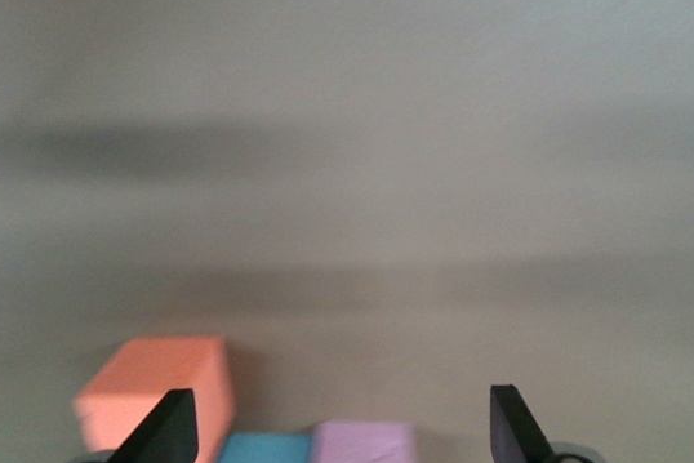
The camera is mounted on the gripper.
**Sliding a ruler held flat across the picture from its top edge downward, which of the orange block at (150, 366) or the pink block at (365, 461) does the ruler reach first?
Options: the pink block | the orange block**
the orange block

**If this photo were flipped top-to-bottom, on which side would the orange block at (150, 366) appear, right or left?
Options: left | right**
left

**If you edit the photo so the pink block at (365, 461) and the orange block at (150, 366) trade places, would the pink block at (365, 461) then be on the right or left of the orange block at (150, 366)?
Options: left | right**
left

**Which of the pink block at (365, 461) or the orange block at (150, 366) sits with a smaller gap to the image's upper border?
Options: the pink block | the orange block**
the orange block

